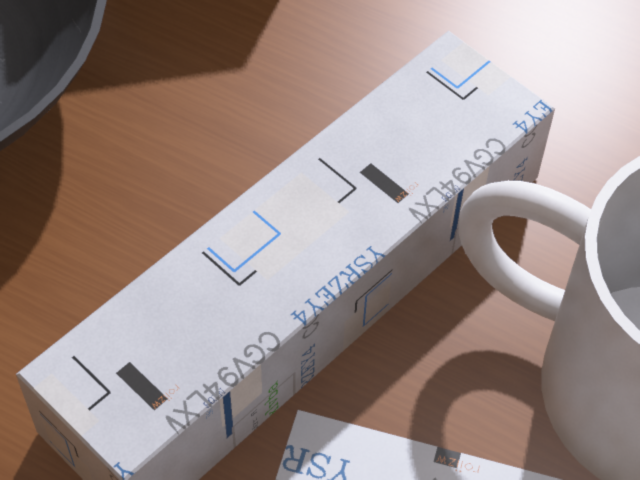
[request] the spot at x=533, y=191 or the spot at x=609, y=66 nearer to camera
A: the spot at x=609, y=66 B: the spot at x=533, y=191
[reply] B
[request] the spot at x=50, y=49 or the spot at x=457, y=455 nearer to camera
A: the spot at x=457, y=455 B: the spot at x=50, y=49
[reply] A
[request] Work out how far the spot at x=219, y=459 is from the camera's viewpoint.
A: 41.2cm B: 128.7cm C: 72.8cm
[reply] A
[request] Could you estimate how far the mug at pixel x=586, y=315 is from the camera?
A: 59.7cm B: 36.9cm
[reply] B
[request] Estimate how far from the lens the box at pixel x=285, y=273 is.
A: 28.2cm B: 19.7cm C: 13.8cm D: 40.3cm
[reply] D
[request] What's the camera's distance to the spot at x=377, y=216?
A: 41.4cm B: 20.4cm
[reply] A
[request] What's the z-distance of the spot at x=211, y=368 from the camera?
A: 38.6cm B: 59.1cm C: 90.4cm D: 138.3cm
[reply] A
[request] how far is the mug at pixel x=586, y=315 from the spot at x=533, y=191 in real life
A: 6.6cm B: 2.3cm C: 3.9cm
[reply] C
